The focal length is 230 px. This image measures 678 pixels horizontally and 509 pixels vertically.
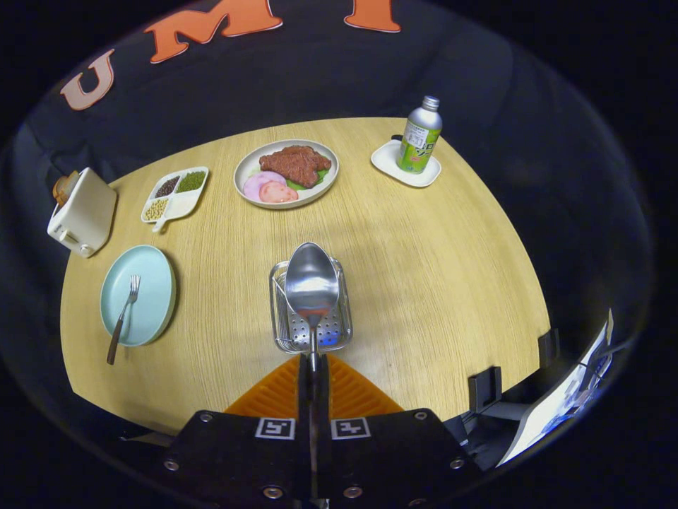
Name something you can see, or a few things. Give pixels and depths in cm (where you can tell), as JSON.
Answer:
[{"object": "light blue plate", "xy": [153, 283], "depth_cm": 31.0}, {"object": "wire cutlery holder", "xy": [289, 338]}, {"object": "fork", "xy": [119, 326]}, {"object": "round wooden table", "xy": [422, 283], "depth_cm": 33.1}, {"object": "metal spoon", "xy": [311, 283], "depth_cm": 15.4}, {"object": "cream toaster", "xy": [82, 211]}]

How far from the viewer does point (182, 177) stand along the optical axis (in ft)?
1.423

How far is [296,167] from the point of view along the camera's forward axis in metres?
0.399

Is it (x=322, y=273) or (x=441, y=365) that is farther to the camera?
(x=441, y=365)

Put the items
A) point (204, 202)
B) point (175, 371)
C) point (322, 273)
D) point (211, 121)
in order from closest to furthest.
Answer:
point (322, 273) → point (175, 371) → point (204, 202) → point (211, 121)

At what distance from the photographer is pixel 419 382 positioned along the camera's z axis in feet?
0.851

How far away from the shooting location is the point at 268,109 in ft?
1.702

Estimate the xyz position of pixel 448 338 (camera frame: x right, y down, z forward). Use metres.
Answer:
(0.164, 0.136, 0.290)

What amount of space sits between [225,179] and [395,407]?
525 millimetres

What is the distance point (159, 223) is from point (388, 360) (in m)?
0.496

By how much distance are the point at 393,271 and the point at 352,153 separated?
0.316 metres

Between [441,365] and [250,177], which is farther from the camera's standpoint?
[250,177]

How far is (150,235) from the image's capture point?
370mm

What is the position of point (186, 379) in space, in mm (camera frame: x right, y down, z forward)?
(-229, 220, 248)

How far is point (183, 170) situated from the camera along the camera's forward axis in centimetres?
45.0

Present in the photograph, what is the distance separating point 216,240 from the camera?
1.184ft

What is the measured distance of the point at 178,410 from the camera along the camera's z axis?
0.716 feet

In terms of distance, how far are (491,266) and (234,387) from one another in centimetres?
46.7
